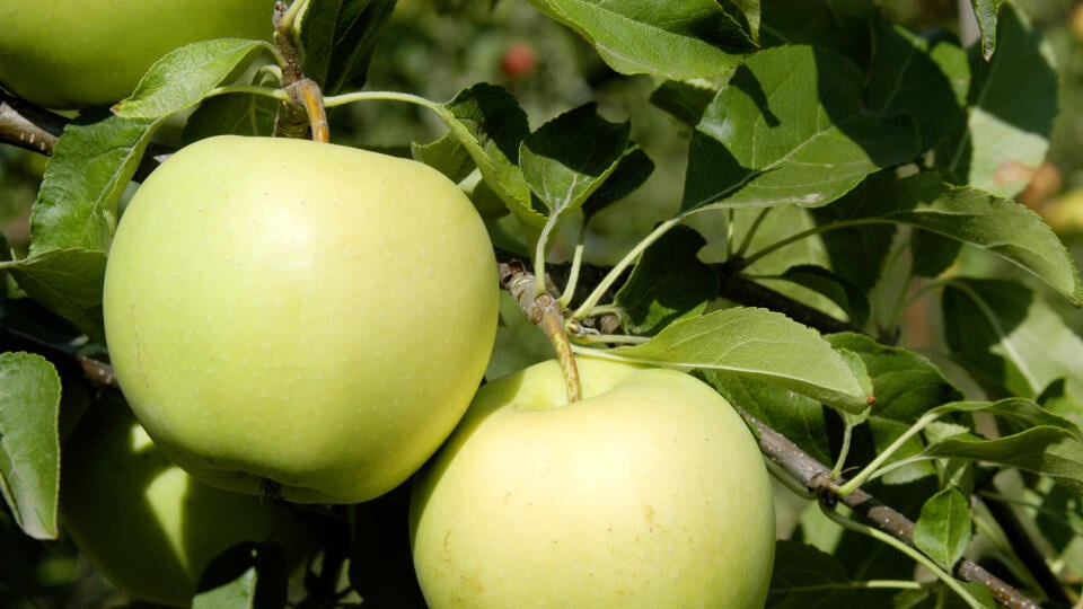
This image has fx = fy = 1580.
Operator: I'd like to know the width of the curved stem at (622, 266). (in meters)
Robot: around 0.002 meters
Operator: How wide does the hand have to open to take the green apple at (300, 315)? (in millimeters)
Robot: around 73 millimeters
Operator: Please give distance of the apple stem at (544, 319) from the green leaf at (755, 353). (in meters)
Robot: around 0.046 meters
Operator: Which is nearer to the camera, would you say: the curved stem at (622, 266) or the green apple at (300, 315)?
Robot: the green apple
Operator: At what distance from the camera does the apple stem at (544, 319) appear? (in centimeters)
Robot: around 33.8 centimeters
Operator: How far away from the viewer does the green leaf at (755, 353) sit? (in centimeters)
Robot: around 32.5 centimeters
